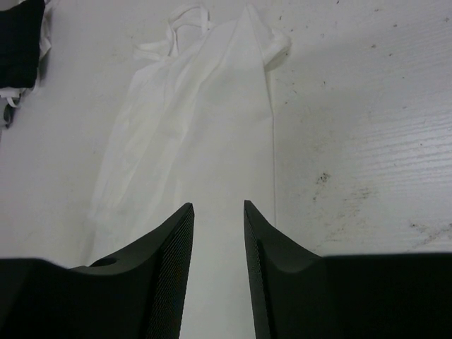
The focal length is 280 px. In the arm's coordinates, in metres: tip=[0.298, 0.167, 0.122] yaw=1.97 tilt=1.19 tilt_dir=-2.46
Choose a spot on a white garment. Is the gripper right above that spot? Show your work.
White garment: at (192, 137)
Where the gripper would land: (292, 217)
Error right in the image ≈ -0.106 m
Error up in the image ≈ 0.091 m
Image right, in the arm's axes = (cos(yaw), sin(yaw)) = (cos(1.97), sin(1.97)) = (-0.389, 0.921)
Image up, in the arm's axes = (-sin(yaw), cos(yaw)) = (-0.921, -0.389)
Move = error right × image right + error up × image up = -0.106 × (-0.389, 0.921) + 0.091 × (-0.921, -0.389) = (-0.043, -0.133) m
Goal = tip + move = (0.298, 0.167) + (-0.043, -0.133) = (0.255, 0.034) m
Distance to move = √((-0.043)² + (-0.133)²) = 0.140 m
Lined up (within 0.02 m)? 0.140 ≥ 0.02, so no
